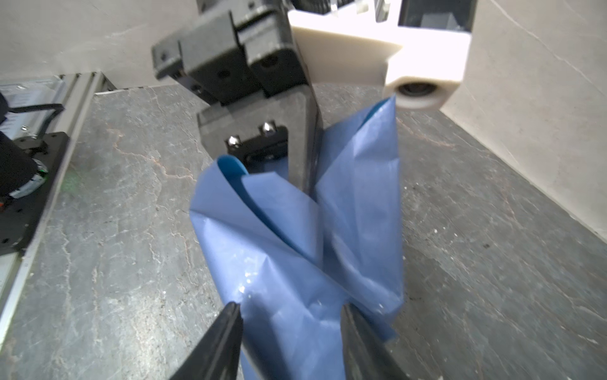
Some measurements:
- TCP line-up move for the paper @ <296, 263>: right: 0.1cm / up: 2.3cm
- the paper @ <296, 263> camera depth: 8.9cm
